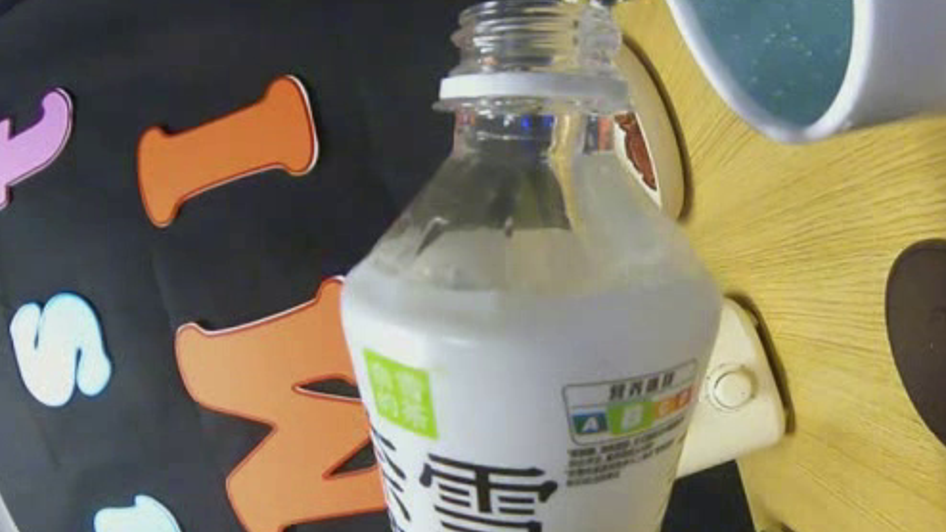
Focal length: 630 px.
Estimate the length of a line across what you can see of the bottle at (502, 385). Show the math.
Physical size ~ 5.0 cm
Edge pixels: (351, 349), (683, 429)
Size in the image = sqrt((683 - 351)**2 + (429 - 349)**2) = 342 px
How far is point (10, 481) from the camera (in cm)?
85.7
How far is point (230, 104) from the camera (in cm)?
76.4
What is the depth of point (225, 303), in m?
0.754
